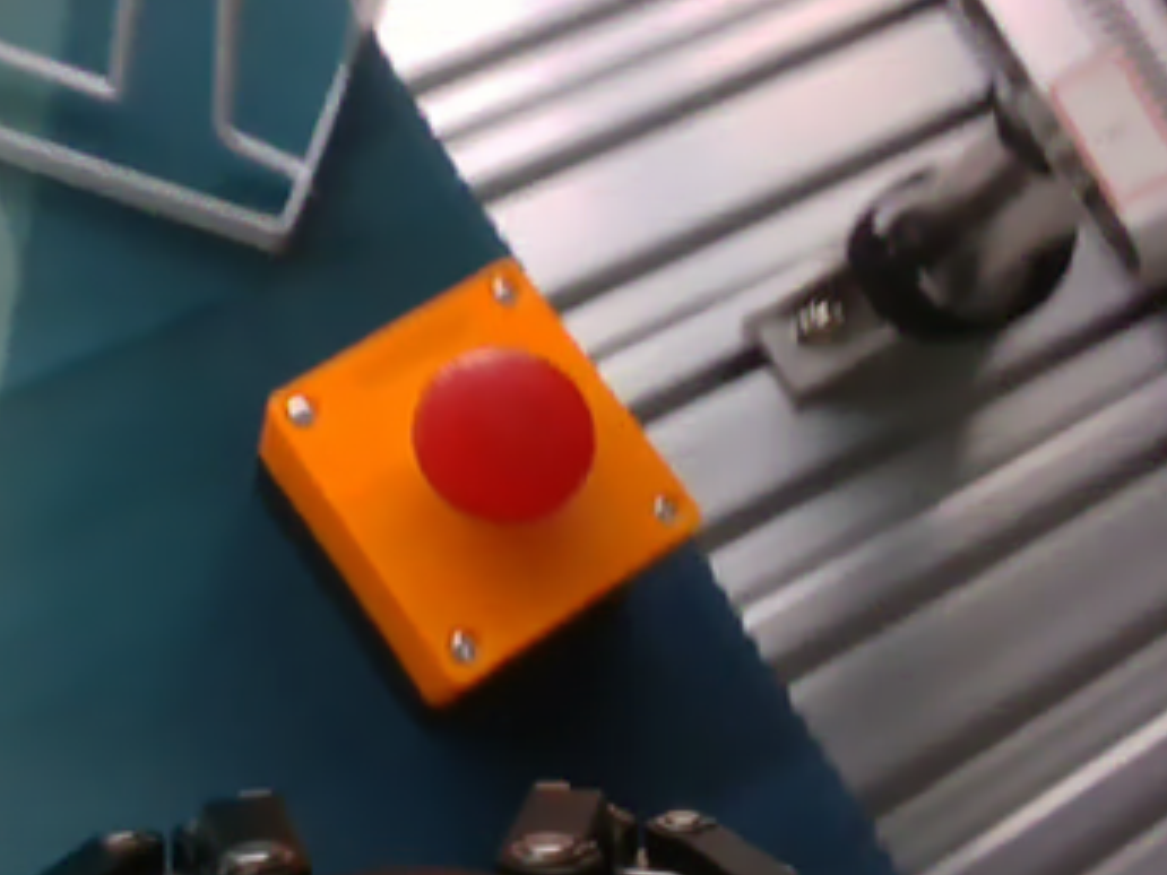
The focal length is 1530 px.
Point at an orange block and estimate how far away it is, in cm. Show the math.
Pixel: (469, 585)
Edges: (376, 332), (571, 618)
Size in the image = √((571 - 376)² + (618 - 332)²) = 346 px
Physical size ≈ 7.9 cm
Depth = focal length · physical size / size in the image = 1530 · 7.9 / 346 = 34.9 cm
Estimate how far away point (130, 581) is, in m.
0.39
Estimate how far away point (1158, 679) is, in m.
0.42
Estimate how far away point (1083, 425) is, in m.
0.45
